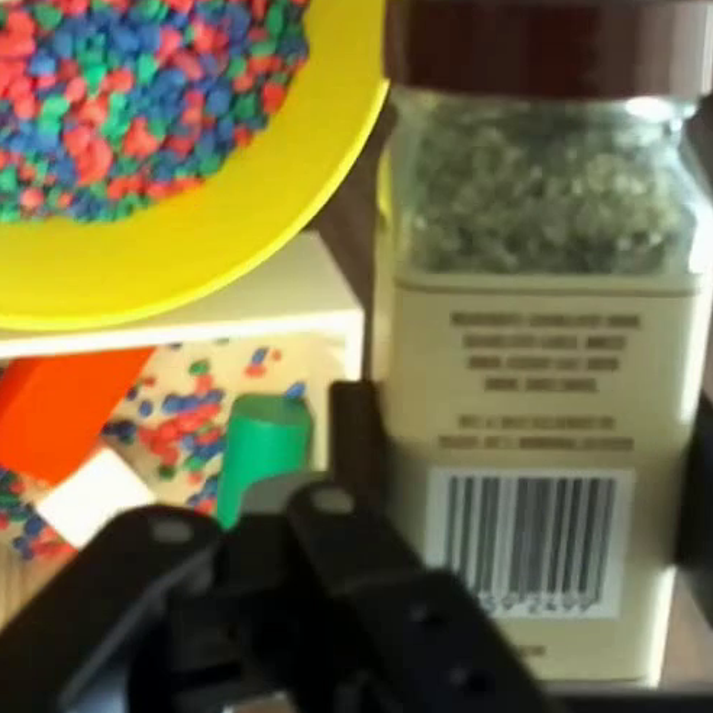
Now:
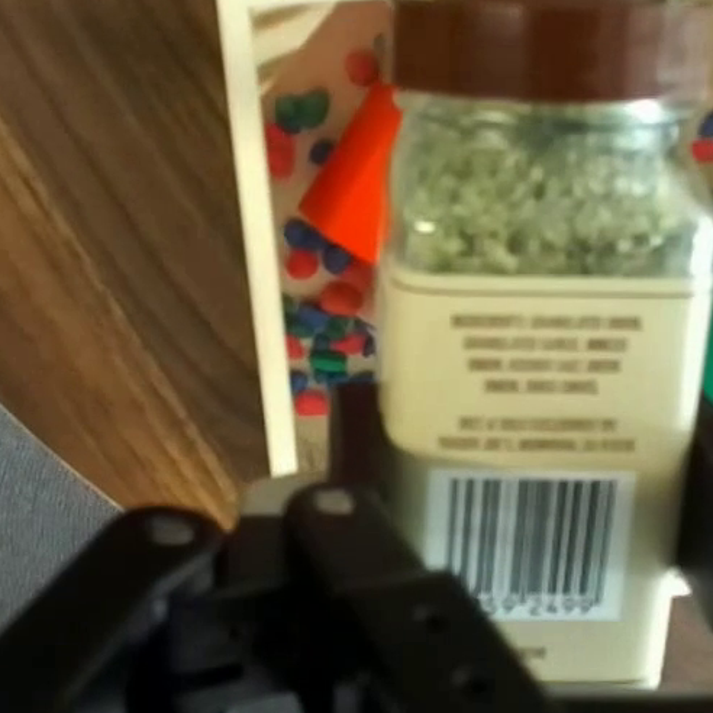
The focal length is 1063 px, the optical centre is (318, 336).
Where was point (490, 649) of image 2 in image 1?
on the gripper
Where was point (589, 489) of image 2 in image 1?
moved
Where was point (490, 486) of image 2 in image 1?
moved
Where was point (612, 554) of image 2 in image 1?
moved
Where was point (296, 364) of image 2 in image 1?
out of view
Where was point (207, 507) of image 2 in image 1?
out of view
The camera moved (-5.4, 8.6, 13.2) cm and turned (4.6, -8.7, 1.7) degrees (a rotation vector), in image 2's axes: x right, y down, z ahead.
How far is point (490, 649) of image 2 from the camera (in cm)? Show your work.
Match in image 1: it moves with the camera, so can't triangulate
Depth by eye ≈ 9.2 cm
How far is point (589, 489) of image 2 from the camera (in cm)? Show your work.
Match in image 1: it moved, so can't triangulate
Depth by eye ≈ 14.3 cm
